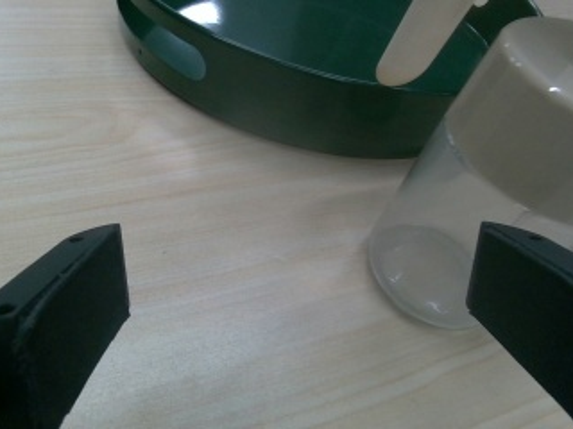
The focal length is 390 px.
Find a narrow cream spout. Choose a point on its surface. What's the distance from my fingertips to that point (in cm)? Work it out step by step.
Where the fingertips would meet: pixel (292, 240), depth ≈ 11.4 cm
Narrow cream spout: pixel (432, 18), depth ≈ 13.9 cm
Ahead = object depth - fingertip depth = 13.9 - 11.4 = 2.5 cm
Right of the fingertips ≈ 5.3 cm
Down from the fingertips ≈ -7.8 cm
Distance = √(ahead² + right² + down²) = √(2.5² + 5.3² + (-7.8)²) = 9.8 cm
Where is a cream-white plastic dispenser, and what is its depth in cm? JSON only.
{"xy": [527, 165], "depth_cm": 9.8}
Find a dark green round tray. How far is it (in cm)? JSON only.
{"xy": [269, 61], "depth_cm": 18.1}
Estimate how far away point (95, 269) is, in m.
0.079
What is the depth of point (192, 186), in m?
0.192
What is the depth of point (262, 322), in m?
0.154
